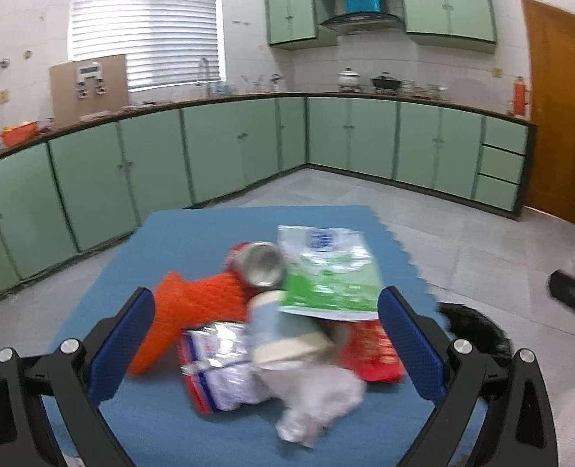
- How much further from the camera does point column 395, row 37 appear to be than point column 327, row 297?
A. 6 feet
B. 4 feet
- A
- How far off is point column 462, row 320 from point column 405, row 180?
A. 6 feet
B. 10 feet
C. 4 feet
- A
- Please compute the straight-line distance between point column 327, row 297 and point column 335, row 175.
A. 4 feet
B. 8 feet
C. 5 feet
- B
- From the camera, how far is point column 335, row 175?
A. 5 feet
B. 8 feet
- B
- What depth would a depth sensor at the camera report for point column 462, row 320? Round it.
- 2 feet
